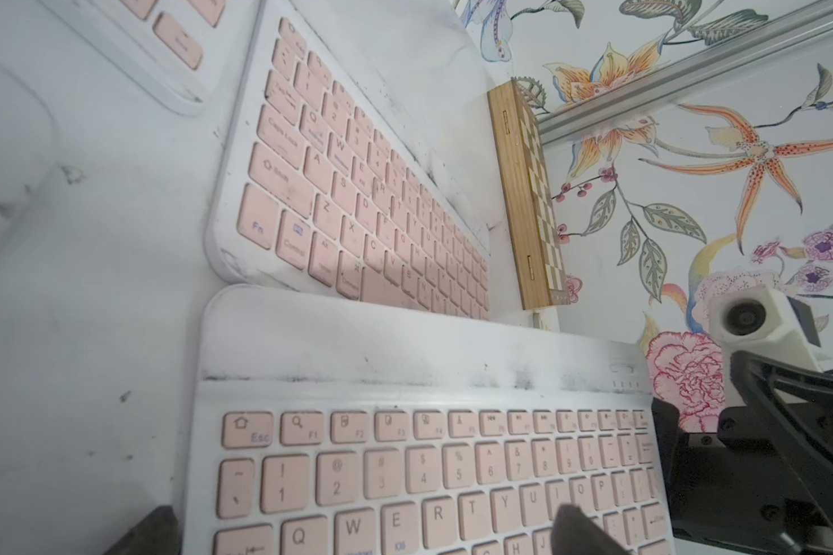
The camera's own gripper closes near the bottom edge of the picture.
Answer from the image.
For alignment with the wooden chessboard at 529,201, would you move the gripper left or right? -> right
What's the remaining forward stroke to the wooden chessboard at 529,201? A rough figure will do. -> about 36 centimetres
